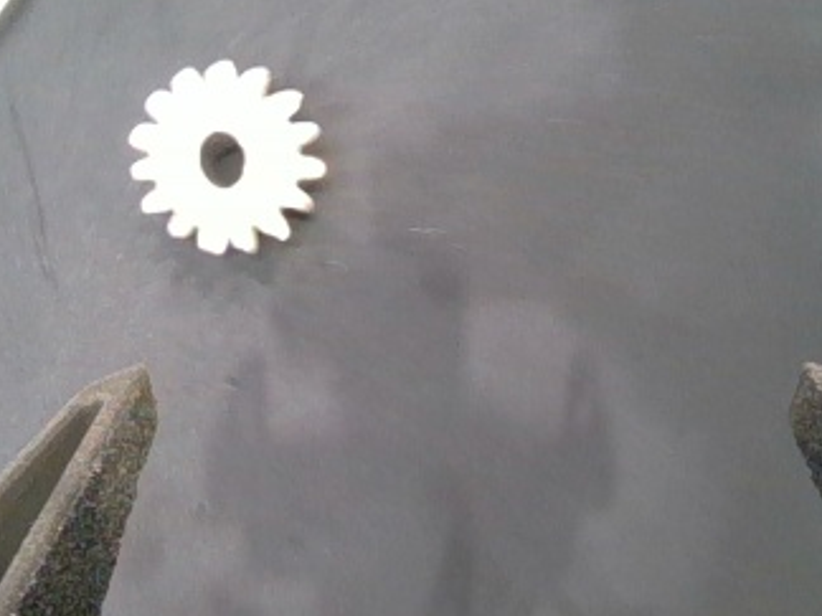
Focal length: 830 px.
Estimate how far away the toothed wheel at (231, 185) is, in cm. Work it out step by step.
Actual span ≈ 5.1 cm
Edges: (210, 68), (244, 250)
Span in pixels = √((244 − 210)² + (250 − 68)²) = 185 px
Distance = focal length × actual span ÷ span in pixels = 830 × 5.1 ÷ 185 = 22.9 cm
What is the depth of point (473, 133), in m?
0.253
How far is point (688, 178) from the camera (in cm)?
25.5
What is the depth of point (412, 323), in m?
0.263
